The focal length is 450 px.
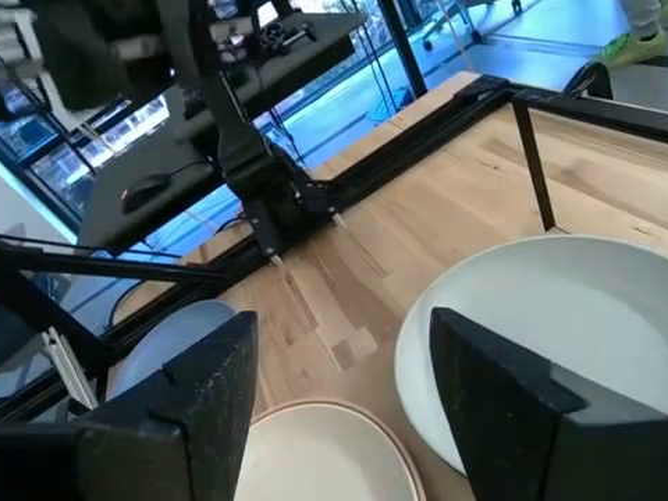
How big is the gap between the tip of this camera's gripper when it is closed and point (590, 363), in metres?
0.265

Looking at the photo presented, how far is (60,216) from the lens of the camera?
3223 millimetres

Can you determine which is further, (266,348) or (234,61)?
(266,348)

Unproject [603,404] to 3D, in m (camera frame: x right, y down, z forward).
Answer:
(0.037, 0.021, 0.064)

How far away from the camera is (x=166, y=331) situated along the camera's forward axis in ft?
2.002

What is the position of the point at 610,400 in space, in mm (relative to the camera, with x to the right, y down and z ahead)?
(39, 21, 66)

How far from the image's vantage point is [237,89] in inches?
36.57

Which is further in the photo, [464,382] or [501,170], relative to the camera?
[501,170]

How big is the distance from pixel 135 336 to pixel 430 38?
135.33 inches

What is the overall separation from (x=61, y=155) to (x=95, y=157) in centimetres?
26.5

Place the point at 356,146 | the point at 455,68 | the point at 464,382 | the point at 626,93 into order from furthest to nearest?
1. the point at 455,68
2. the point at 626,93
3. the point at 356,146
4. the point at 464,382

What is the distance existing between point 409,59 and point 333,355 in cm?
269.0

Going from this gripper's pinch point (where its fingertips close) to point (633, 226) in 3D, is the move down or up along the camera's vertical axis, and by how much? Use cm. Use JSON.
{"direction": "up", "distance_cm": 4.1}

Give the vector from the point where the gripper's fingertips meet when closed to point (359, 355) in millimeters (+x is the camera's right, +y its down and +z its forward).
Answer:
(22, 89, 355)

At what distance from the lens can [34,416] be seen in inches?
25.71

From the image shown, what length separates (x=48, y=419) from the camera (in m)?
0.658

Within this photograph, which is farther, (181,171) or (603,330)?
(181,171)

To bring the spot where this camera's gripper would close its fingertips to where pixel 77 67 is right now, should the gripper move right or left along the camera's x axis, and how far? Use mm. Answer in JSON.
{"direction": "left", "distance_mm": 153}

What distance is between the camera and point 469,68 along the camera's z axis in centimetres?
300.8

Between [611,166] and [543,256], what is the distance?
0.221 metres

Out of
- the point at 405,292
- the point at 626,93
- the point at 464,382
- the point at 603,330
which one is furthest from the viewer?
the point at 626,93

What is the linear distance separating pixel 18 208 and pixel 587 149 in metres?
3.527

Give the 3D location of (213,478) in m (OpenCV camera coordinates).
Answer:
(-0.019, 0.036, 0.070)

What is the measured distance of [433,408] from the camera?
0.998 ft

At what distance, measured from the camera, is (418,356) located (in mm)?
337

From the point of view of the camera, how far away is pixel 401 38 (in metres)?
2.734

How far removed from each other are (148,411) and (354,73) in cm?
360.6
